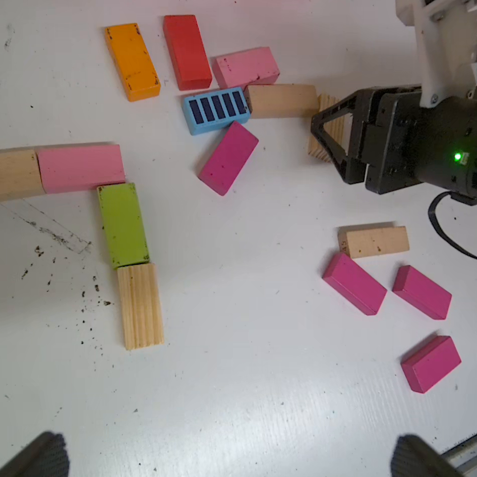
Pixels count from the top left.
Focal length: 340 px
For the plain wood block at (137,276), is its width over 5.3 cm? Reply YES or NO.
NO

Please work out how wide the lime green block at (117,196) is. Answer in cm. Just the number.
2.9

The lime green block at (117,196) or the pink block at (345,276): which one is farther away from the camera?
pink block

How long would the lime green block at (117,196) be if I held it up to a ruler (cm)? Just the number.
6.0

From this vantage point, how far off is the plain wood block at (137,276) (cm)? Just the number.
25.9

